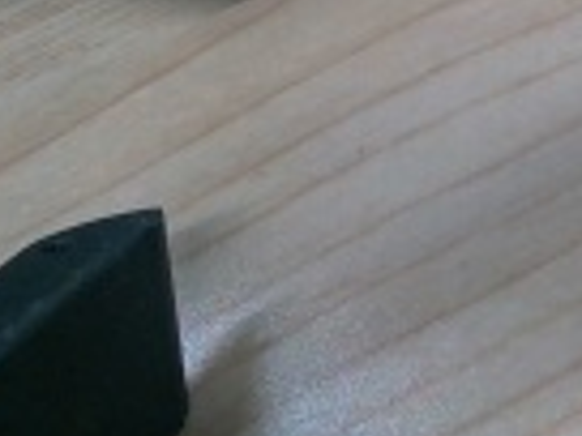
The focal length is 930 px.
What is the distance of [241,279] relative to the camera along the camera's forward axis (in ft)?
0.215

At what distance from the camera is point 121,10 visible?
0.264 feet

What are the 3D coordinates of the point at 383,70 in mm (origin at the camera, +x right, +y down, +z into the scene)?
(7, -11, 72)

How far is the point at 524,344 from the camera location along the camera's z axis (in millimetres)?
59

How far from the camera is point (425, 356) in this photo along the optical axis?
6.0 centimetres

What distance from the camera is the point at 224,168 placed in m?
0.070

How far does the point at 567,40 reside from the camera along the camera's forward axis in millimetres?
70

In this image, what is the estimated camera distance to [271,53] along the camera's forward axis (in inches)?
2.96

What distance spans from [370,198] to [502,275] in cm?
1.1

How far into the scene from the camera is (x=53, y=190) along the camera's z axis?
7.3 cm

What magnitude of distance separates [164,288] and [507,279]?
0.074ft

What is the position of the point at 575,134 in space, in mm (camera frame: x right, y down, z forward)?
(21, -6, 66)

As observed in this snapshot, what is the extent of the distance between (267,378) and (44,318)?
2.2cm

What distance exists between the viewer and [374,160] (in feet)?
0.223

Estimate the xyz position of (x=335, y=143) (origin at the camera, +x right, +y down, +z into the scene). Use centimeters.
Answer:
(0.4, -0.6, 7.0)
